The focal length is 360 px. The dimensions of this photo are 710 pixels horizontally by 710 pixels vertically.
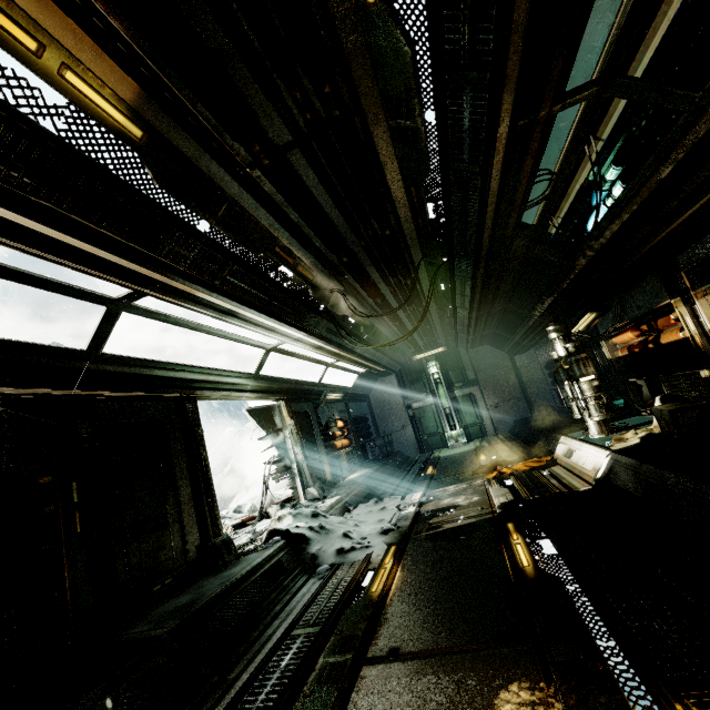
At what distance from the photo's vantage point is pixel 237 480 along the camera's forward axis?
21375mm

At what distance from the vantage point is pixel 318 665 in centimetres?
303

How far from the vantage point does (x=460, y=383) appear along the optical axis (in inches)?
658

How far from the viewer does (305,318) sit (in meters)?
7.04

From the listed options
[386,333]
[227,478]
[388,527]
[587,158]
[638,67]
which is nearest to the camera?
[638,67]

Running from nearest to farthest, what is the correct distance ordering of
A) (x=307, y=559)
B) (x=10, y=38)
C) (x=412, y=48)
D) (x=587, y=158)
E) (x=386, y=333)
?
1. (x=10, y=38)
2. (x=412, y=48)
3. (x=587, y=158)
4. (x=307, y=559)
5. (x=386, y=333)

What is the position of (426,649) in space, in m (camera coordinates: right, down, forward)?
(0.59, 2.42, 2.91)

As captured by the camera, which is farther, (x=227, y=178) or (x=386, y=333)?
(x=386, y=333)

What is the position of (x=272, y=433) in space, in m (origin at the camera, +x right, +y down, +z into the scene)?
(-2.21, 2.09, 9.49)

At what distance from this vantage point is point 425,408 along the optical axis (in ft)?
56.0

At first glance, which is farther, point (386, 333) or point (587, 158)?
point (386, 333)

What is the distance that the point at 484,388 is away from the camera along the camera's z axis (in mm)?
16406

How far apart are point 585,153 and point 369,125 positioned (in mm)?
3301

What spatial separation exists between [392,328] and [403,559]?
866 centimetres

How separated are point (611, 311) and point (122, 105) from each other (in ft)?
30.4

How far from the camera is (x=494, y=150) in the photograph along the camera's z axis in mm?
3447

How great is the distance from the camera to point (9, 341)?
3498 millimetres

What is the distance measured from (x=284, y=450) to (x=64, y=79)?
8.56 m

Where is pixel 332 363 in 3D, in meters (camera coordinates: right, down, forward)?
(-0.71, 0.26, 11.11)

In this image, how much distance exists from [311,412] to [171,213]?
787 cm

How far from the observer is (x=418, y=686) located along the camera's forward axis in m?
2.54

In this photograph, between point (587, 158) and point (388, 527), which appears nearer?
point (587, 158)

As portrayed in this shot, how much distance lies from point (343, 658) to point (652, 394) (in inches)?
327
